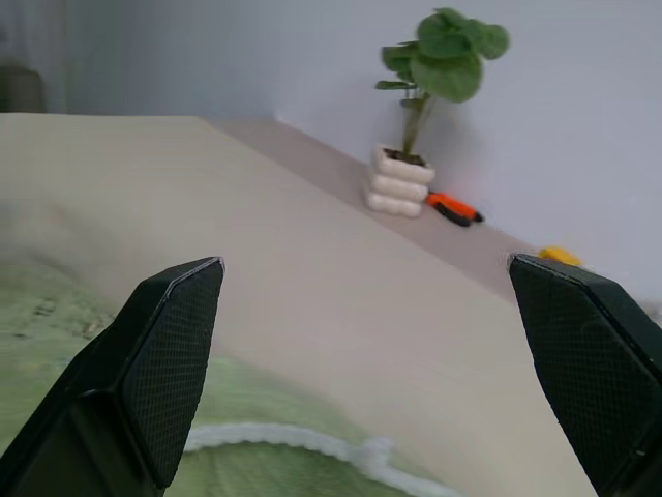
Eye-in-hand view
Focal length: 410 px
Prompt: Which object, the surface at (32, 290) or the surface at (597, 403), has more distance to the camera?
Response: the surface at (32, 290)

Prompt: Estimate the camera's range to the surface at (553, 386). (in centimeters) Round it.
Response: 8 cm

Prompt: Find the depth of the surface at (200, 362). (in centimeters) Round it.
Response: 9 cm

Prompt: Depth reading at the surface at (248, 126)? (in centimeters) Round it.
Response: 79 cm

Prompt: Depth order question: does the surface at (283, 428) come after the surface at (488, 226) going away from the camera?
Response: no

Prompt: What's the 3D distance the surface at (200, 362) to the surface at (283, 428)? (in centimeters) Round it.
Response: 15 cm

